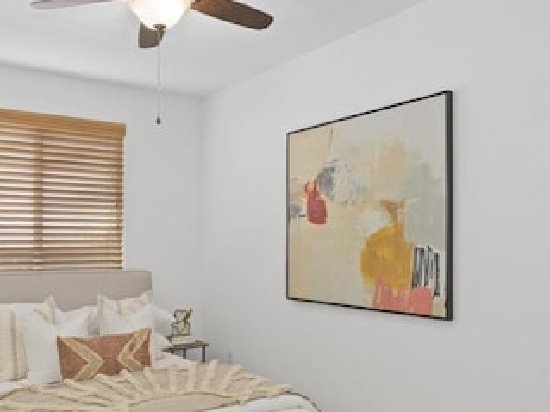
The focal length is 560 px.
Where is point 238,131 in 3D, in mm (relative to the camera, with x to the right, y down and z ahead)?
(-317, -600, 4661)

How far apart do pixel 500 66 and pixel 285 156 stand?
157cm

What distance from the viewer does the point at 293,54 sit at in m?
4.08

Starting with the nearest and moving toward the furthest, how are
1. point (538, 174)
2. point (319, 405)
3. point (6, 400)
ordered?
1. point (6, 400)
2. point (538, 174)
3. point (319, 405)

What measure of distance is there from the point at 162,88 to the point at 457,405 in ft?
10.7

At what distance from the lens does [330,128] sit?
3.82 m

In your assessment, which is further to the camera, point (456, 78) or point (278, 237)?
point (278, 237)

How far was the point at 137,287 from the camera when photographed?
14.5 feet

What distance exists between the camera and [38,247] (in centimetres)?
403

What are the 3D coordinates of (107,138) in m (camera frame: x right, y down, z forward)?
(-1.38, -0.55, 4.48)

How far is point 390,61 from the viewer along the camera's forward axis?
3.53 meters

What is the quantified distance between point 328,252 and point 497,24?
1561 mm

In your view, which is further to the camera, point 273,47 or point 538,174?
point 273,47

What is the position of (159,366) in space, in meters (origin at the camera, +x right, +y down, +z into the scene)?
(-0.71, 0.99, 3.30)

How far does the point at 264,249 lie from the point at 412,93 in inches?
62.3

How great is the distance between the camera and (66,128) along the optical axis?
4.22m

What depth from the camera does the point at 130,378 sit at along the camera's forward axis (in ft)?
9.34

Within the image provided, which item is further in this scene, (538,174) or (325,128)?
(325,128)

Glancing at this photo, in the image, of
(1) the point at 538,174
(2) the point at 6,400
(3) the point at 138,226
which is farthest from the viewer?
(3) the point at 138,226

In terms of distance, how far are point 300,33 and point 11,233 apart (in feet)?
8.09

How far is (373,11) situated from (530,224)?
1478 mm

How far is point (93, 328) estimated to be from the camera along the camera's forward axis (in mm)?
3486

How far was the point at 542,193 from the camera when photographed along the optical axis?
111 inches
